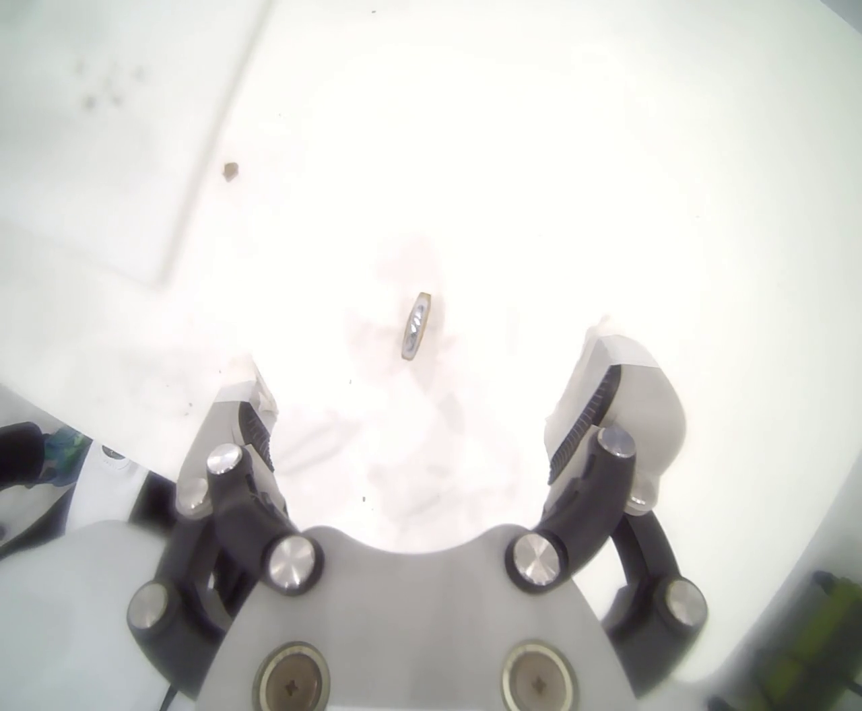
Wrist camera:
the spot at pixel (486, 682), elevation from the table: 0.20 meters
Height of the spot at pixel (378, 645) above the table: 0.20 meters
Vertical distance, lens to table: 0.24 meters
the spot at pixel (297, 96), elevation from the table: 0.00 meters
